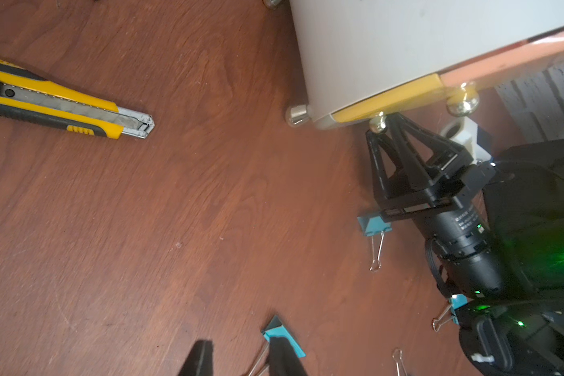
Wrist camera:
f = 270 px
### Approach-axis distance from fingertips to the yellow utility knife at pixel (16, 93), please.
Around 0.145 m

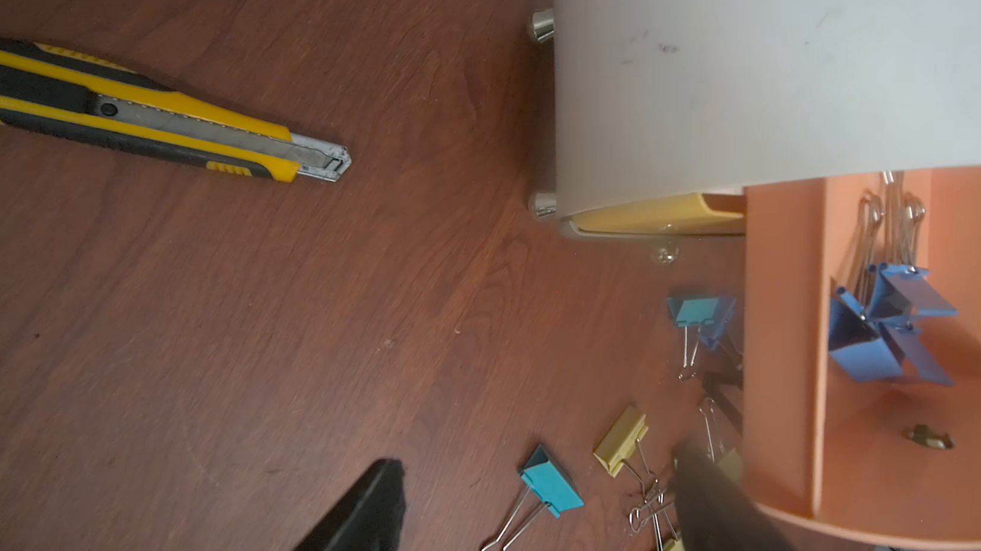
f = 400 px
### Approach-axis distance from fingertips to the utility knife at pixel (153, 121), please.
Around 0.131 m

